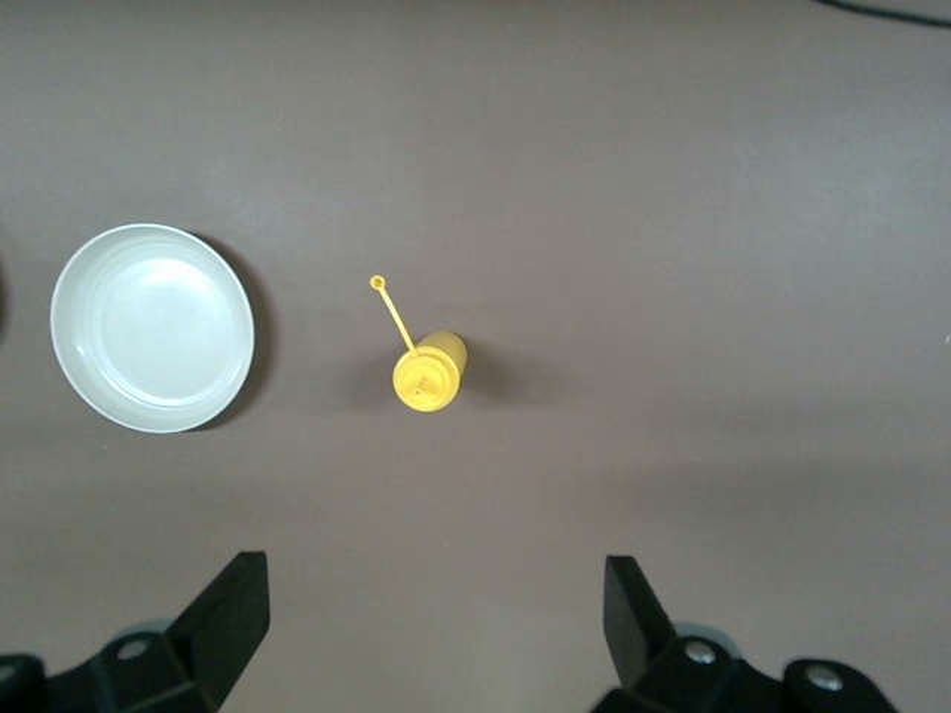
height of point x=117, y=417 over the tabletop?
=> 2.1 centimeters.
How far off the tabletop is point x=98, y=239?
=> 2.9 centimeters.
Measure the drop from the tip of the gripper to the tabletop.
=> 39.2 centimeters.
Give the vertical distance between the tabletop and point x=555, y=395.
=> 0.0 centimeters.
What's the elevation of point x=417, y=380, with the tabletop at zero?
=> 14.9 centimeters.
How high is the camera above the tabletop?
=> 54.6 centimeters.
